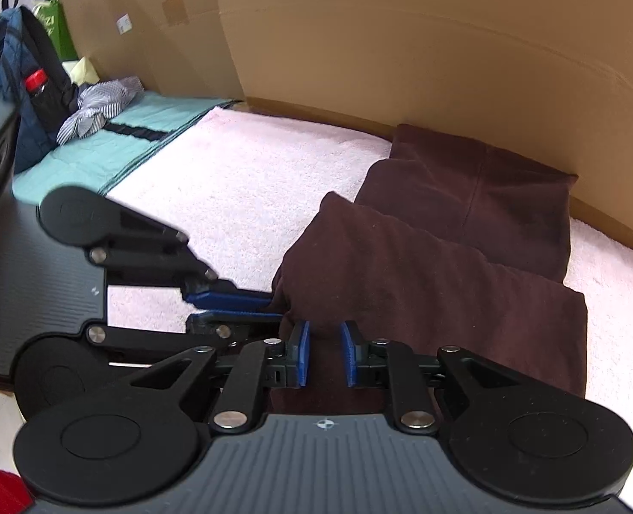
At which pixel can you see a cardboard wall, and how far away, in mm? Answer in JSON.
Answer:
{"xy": [409, 57], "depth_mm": 248}

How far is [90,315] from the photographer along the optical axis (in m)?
0.103

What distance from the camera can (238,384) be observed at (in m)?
0.073

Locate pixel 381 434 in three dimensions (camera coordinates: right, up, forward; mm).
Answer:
(12, -32, 51)

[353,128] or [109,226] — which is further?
[353,128]

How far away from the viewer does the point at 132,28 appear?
460 mm

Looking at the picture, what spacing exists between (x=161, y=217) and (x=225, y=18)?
26.8 cm

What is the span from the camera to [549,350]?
15.1cm

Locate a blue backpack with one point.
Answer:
[29, 69]

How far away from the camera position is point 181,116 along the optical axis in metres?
0.475

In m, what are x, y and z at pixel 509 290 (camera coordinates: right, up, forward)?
(0.120, -0.021, 0.173)

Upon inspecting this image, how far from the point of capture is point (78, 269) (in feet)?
0.361

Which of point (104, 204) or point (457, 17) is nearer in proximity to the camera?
point (104, 204)

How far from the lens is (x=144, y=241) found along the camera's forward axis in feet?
0.471

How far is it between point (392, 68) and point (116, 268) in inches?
11.50

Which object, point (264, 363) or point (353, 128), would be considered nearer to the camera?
point (264, 363)

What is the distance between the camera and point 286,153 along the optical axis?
1.143 ft

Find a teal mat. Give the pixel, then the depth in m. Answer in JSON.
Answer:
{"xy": [121, 142], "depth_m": 0.456}

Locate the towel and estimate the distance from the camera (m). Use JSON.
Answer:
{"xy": [247, 177], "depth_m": 0.327}

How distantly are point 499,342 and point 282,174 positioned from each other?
0.256m

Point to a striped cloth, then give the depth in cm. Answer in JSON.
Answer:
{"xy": [97, 109], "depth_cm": 52.1}

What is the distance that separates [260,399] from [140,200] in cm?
33.8
